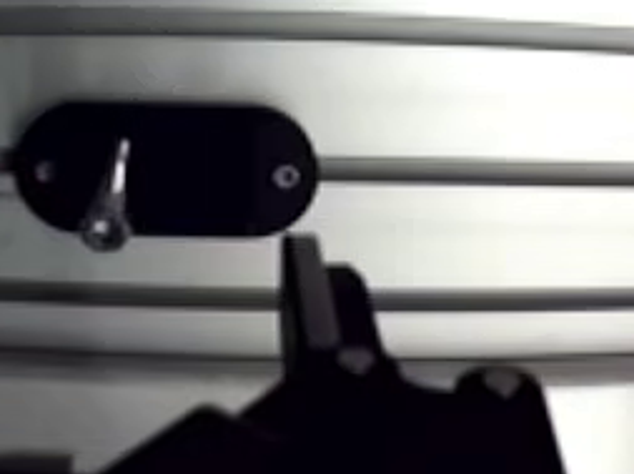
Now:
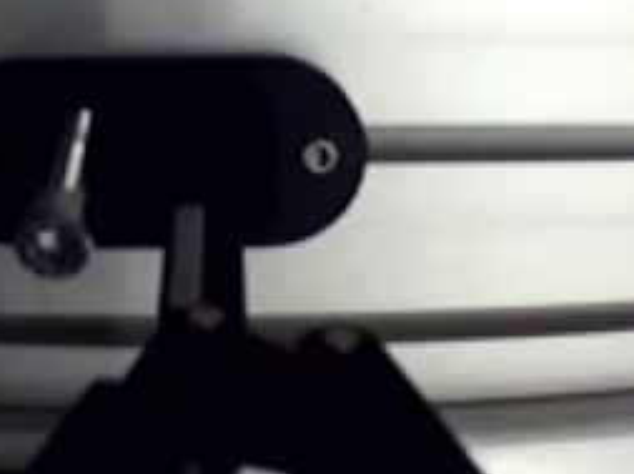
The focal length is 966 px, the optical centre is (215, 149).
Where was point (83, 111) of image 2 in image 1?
[124, 140]
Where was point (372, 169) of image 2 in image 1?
[322, 186]
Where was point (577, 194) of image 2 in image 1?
[478, 209]
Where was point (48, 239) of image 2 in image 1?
[102, 227]
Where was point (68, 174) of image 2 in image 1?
[114, 183]
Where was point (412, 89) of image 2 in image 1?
[354, 130]
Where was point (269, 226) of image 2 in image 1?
[245, 224]
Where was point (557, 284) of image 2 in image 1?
[463, 274]
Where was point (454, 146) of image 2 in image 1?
[387, 172]
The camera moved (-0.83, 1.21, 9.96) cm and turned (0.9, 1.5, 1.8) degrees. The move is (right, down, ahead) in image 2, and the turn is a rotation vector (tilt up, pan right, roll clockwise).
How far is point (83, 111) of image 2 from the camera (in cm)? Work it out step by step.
Match in image 1: (124, 140)
Lens distortion: small
Without the rotation = (124, 140) rotated by (-0.9, -1.5, -1.8) degrees = (98, 158)
Parallax in y = 158 - 111 = 47 px
Pixels from centre = 158 - 149 = 9 px
Depth = (focal length * move down - pixels from centre * move ahead) / parallax = (966 * 1.21 - 9 * 9.96) / 47 = (1168.86 - 89.64) / 47 = 1079.22 / 47 = 23.0 cm
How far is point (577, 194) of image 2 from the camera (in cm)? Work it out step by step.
Match in image 1: (478, 209)
Lens distortion: too large to triangulate
Estimated depth ≈ 23.8 cm
